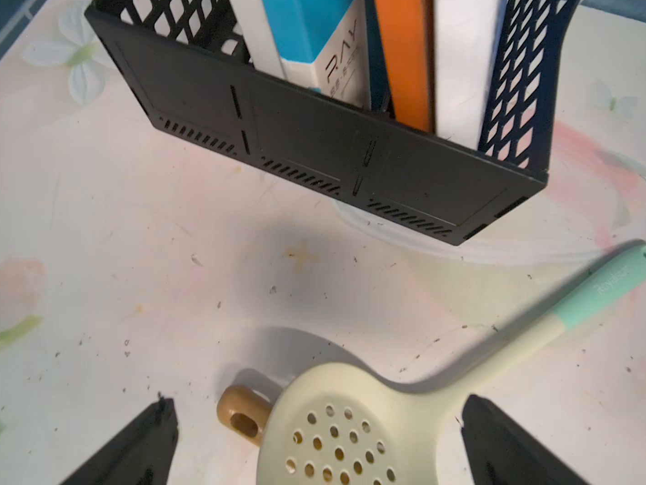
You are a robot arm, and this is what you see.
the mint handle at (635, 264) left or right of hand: right
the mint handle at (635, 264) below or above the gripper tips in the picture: above
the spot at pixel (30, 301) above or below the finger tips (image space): above
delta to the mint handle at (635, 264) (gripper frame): right by 23.3 cm, down by 3.3 cm, forward by 12.8 cm
